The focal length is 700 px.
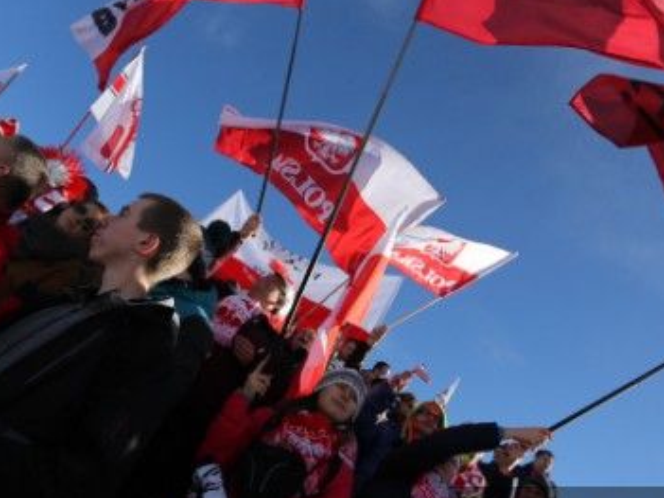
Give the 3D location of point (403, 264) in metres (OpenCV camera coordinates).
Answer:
(0.97, 0.19, 9.74)

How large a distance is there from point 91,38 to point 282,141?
2.68 m

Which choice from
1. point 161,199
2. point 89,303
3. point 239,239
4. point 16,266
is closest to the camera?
point 89,303

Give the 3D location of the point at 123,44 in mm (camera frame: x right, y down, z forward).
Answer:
(-1905, -1863, 6199)

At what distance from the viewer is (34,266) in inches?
152

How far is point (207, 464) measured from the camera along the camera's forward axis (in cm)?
344

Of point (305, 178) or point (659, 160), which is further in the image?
point (305, 178)

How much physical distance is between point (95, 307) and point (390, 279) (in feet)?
32.4

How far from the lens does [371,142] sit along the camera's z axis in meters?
8.84

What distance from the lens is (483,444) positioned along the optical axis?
4.41 metres

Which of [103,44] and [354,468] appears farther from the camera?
[103,44]

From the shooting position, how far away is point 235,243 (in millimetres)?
5490

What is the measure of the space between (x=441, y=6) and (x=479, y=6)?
1.10 feet

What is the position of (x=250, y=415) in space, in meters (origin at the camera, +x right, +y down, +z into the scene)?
(-0.45, 0.91, 3.96)

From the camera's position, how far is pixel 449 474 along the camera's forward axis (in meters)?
4.92

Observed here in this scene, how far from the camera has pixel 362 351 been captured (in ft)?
26.8

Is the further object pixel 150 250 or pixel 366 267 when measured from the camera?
pixel 366 267

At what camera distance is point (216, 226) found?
5428 millimetres

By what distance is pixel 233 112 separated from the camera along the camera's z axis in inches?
344

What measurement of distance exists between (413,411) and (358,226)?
2.35 meters

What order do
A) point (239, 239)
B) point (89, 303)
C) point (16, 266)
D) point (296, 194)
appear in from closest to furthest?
point (89, 303) < point (16, 266) < point (239, 239) < point (296, 194)

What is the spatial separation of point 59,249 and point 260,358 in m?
1.34

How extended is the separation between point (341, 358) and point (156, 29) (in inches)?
162
